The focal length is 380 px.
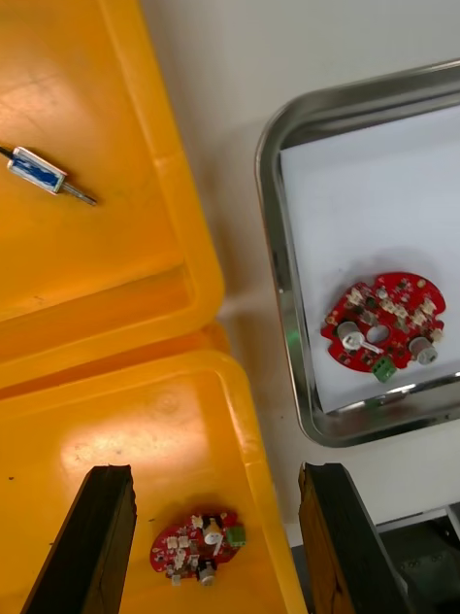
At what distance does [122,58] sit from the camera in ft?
0.53

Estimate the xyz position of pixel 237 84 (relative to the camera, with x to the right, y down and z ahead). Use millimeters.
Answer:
(4, -137, 230)

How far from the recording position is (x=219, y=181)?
0.823ft

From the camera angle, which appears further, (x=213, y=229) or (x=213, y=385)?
(x=213, y=385)

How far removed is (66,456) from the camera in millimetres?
318

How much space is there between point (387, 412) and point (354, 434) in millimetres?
36

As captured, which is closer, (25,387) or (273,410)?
(25,387)

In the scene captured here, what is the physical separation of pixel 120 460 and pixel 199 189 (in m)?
0.23

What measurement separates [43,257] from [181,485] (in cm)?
23.0

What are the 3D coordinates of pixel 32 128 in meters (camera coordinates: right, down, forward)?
(-0.120, -0.108, 0.224)

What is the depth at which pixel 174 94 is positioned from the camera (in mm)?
229

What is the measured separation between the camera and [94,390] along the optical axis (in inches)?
8.80

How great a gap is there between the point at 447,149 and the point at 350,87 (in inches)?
3.77

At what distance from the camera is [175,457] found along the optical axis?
0.33 metres

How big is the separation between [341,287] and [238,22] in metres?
0.18

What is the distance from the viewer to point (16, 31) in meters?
0.20

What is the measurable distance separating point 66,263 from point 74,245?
0.048 feet

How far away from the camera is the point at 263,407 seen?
0.33 metres

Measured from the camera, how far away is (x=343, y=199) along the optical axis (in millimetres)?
262

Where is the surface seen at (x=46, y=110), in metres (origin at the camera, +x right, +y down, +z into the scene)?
(-0.110, -0.118, 0.221)

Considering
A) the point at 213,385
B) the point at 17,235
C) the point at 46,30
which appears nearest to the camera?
the point at 46,30

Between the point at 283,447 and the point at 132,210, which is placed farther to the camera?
the point at 283,447

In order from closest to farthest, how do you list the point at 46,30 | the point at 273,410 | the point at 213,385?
the point at 46,30
the point at 213,385
the point at 273,410
